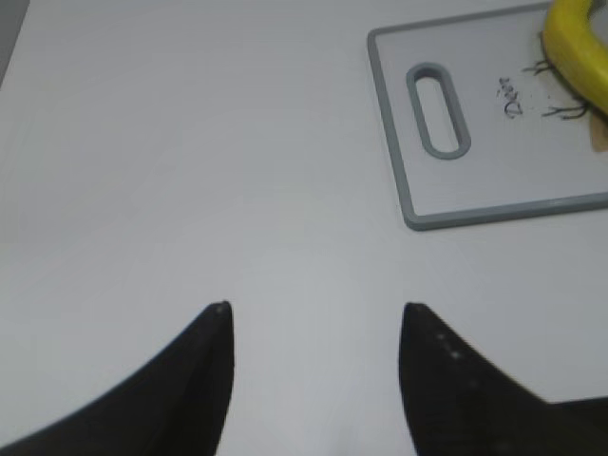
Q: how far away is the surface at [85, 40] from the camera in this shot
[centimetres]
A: 52 cm from the camera.
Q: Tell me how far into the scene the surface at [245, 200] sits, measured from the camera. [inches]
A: Depth: 15 in.
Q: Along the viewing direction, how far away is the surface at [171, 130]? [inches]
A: 17 in or so.
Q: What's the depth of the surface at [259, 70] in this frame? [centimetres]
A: I'd say 46 cm.
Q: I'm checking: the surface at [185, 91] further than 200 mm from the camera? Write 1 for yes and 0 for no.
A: 1
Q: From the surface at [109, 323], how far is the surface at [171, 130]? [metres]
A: Close to 0.18 m.
